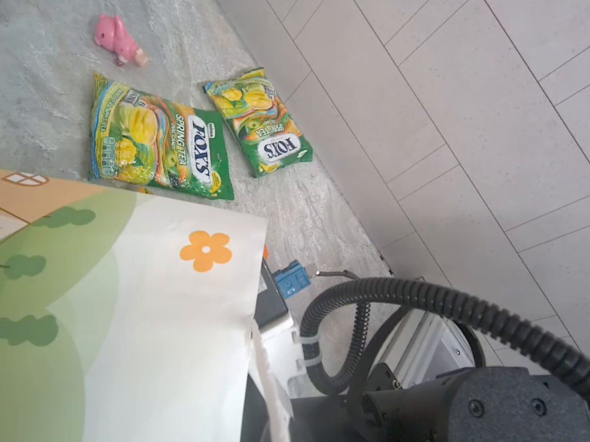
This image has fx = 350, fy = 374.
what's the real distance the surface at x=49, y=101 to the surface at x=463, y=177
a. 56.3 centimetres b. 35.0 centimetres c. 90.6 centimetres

a.

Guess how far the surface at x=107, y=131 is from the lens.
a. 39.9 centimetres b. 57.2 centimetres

a.

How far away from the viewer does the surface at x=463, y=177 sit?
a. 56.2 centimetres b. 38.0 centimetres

a.

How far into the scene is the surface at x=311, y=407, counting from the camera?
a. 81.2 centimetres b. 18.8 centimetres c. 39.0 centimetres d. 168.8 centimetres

b.

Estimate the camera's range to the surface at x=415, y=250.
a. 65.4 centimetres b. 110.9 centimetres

a.

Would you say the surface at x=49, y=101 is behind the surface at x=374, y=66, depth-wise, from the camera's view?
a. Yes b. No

b.

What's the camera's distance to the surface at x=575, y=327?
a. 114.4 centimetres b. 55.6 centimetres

b.

